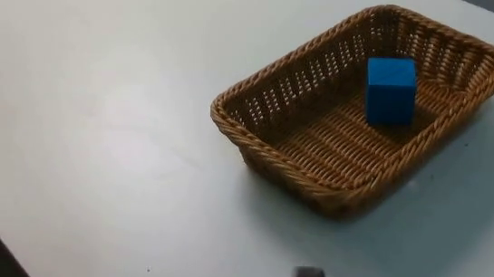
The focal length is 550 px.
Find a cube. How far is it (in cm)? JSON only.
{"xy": [390, 90], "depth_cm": 58.8}
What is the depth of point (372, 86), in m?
0.588
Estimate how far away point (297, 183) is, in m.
0.481
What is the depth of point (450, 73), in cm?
66.4
